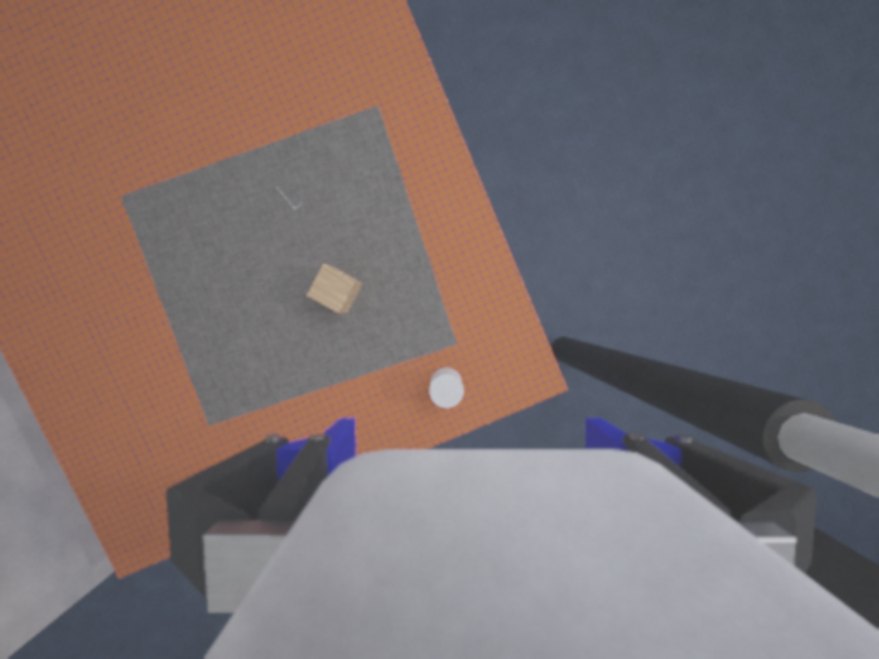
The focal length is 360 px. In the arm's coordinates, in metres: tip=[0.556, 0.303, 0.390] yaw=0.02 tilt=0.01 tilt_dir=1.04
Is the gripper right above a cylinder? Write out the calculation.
Cylinder: at (447, 388)
Where the gripper would land: (451, 348)
Error right in the picture ≈ -0.007 m
Error up in the picture ≈ -0.041 m
Picture right, in the arm's axes = (cos(yaw), sin(yaw)) = (cos(0.02), sin(0.02)) = (1.000, 0.020)
Picture up, in the arm's axes = (-sin(yaw), cos(yaw)) = (-0.020, 1.000)
Move = error right × picture right + error up × picture up = -0.007 × (1.000, 0.020) + (-0.041) × (-0.020, 1.000) = (-0.006, -0.041) m
Target = tip + move = (0.556, 0.303) + (-0.006, -0.041) = (0.550, 0.262) m
Length of the move = √((-0.006)² + (-0.041)²) = 0.041 m
Lined up (within 0.02 m)? 0.041 ≥ 0.02, so no
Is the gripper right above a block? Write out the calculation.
Block: at (333, 289)
Where the gripper would land: (451, 348)
Error right in the picture ≈ -0.134 m
Error up in the picture ≈ 0.073 m
Picture right, in the arm's axes = (cos(yaw), sin(yaw)) = (cos(0.02), sin(0.02)) = (1.000, 0.020)
Picture up, in the arm's axes = (-sin(yaw), cos(yaw)) = (-0.020, 1.000)
Move = error right × picture right + error up × picture up = -0.134 × (1.000, 0.020) + 0.073 × (-0.020, 1.000) = (-0.135, 0.070) m
Target = tip + move = (0.556, 0.303) + (-0.135, 0.070) = (0.421, 0.373) m
Length of the move = √((-0.135)² + 0.070²) = 0.152 m
Lined up (within 0.02 m)? 0.152 ≥ 0.02, so no
